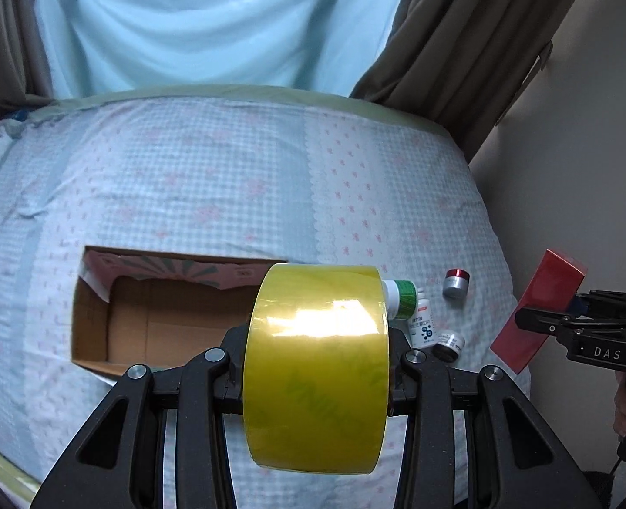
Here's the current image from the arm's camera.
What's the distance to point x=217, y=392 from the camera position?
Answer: 7.3 centimetres
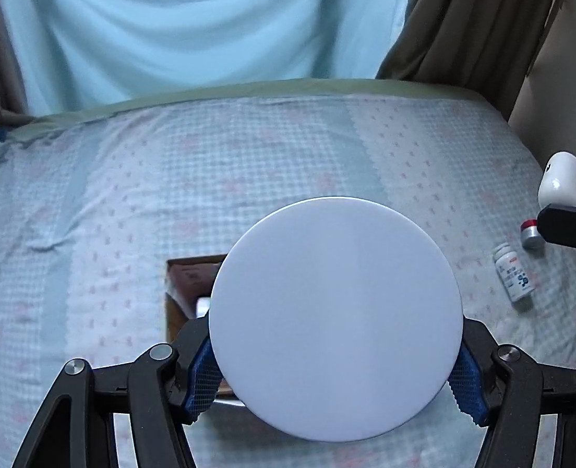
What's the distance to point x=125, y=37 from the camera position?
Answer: 73.0 centimetres
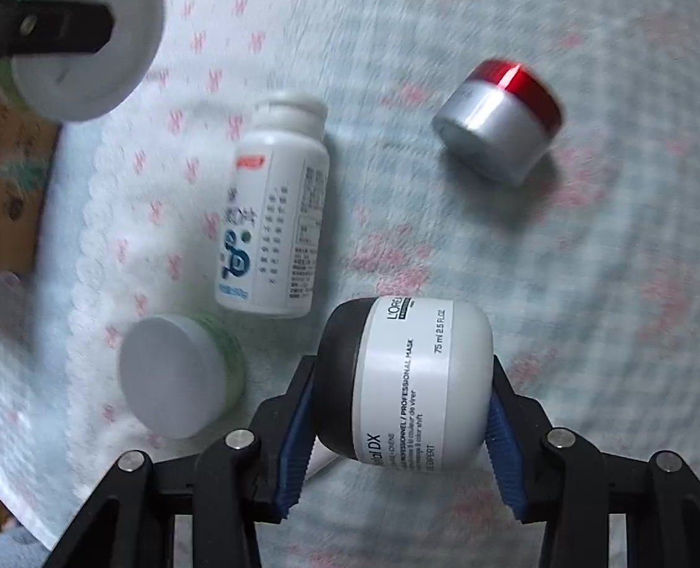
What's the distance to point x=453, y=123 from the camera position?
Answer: 14.5 centimetres
